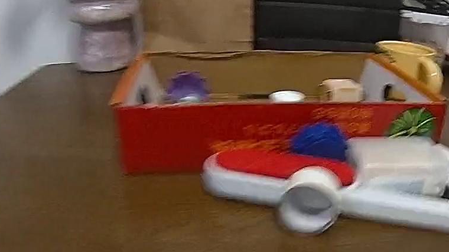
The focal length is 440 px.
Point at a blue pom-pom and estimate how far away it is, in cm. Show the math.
Position in the image: (319, 139)
Edges: (294, 135), (347, 143)
Apparent size = √((347 − 294)² + (143 − 135)²) = 54 px
True size ≈ 4.9 cm
Depth = focal length × true size / apparent size = 440 × 4.9 / 54 = 39.9 cm
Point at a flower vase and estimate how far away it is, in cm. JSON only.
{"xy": [103, 15], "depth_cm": 70.4}
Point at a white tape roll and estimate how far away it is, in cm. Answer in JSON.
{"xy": [310, 207], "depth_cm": 33.0}
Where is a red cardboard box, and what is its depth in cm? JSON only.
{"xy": [198, 130], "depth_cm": 39.9}
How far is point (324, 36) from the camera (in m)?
0.739
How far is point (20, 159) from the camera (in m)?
0.434
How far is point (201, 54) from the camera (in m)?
0.598
